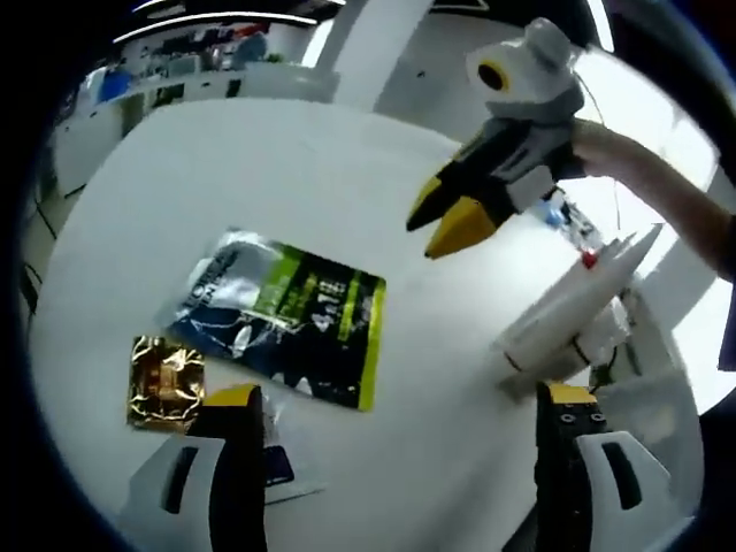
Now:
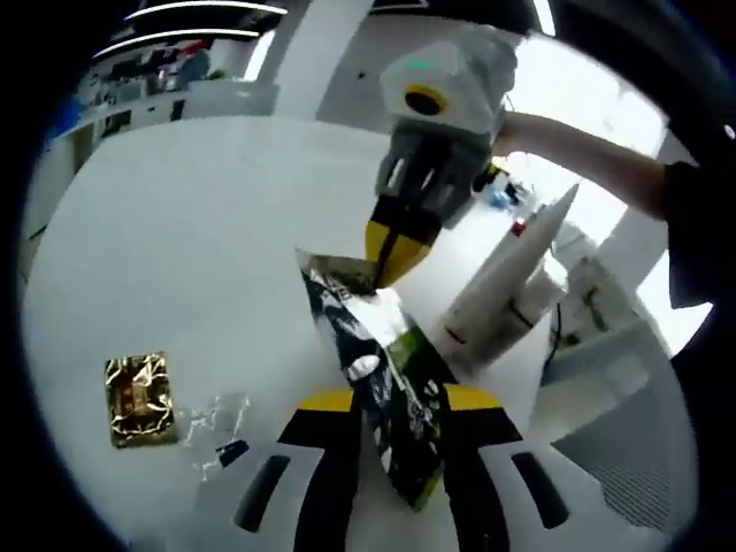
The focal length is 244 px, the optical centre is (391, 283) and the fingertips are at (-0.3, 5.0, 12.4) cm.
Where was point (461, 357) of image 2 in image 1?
[513, 384]
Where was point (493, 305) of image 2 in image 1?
[558, 338]
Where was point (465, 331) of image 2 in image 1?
[523, 360]
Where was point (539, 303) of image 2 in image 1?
[601, 342]
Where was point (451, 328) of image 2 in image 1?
[511, 355]
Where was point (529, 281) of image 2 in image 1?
[597, 319]
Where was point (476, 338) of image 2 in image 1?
[533, 368]
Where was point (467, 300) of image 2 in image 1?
[531, 329]
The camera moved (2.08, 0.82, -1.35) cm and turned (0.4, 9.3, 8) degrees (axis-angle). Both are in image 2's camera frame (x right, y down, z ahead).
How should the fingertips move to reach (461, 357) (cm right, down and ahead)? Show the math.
Same point in image 1: (513, 384)
Lens distortion: too large to triangulate
Estimated depth ≈ 20.6 cm
Right of the camera ≈ 6.3 cm
Down from the camera ≈ 6.6 cm
From the fingertips = (right, down, depth) − fingertips = (6.3, 6.6, 20.6) − (-0.3, 5.0, 12.4) = (6.6, 1.6, 8.2) cm
Would the fingertips close on that exact spot? no
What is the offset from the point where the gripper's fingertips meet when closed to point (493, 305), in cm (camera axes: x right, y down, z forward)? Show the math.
Same point in image 1: (558, 338)
Lens distortion: too large to triangulate
Estimated depth ≈ 16.7 cm
Right of the camera ≈ 7.5 cm
Down from the camera ≈ 1.6 cm
From the fingertips = (right, down, depth) − fingertips = (7.5, 1.6, 16.7) − (-0.3, 5.0, 12.4) = (7.8, -3.4, 4.3) cm
Would the fingertips close on that exact spot? no
